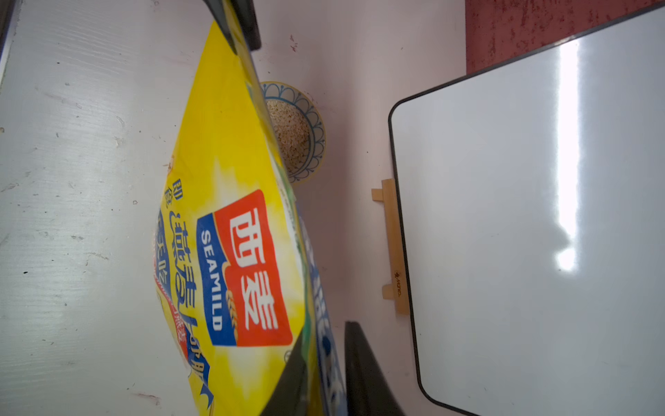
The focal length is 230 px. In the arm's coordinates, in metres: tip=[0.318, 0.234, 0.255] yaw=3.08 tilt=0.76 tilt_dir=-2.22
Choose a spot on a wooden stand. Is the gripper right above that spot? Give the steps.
Wooden stand: at (394, 248)
Spot straight below the gripper: (330, 337)
Offset right in the image: about 0.206 m
Offset up in the image: about 0.028 m
Image right, in the arm's axes = (cos(yaw), sin(yaw)) = (cos(3.08), sin(3.08)) = (-0.998, 0.062)
Image up, in the arm's axes = (-sin(yaw), cos(yaw)) = (-0.062, -0.998)
Move = offset right * image right + offset up * image up = 0.206 * (-0.998, 0.062) + 0.028 * (-0.062, -0.998) = (-0.207, -0.015) m
New position = tip + move = (0.318, 0.234) + (-0.207, -0.015) = (0.111, 0.219) m
Distance to move = sqrt((-0.207)^2 + (-0.015)^2) = 0.208 m
Lined up (within 0.02 m)? 0.208 >= 0.02, so no
